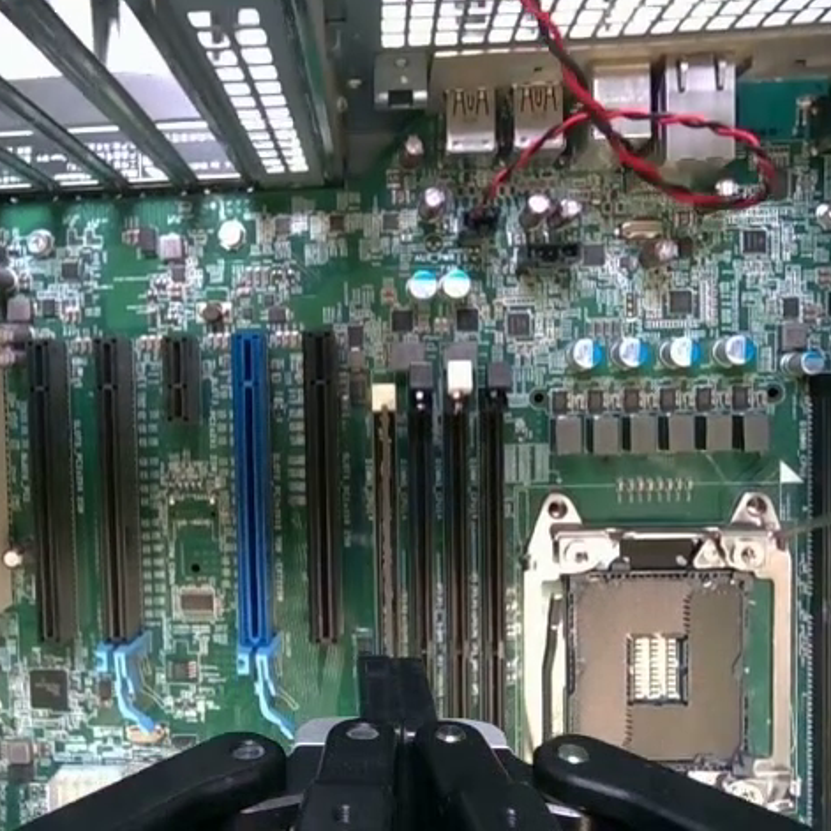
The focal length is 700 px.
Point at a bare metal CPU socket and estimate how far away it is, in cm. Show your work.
Position in the image: (657, 637)
Edge pixels: (570, 668), (740, 668)
Apparent size = 740 - 570 = 170 px
Actual size ≈ 4.8 cm
Distance from the camera = focal length × actual size / apparent size = 700 × 4.8 / 170 = 19.8 cm
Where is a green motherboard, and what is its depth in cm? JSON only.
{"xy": [621, 447], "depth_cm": 19.9}
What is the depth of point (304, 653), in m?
0.209
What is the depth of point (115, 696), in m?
0.213
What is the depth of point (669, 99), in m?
0.168
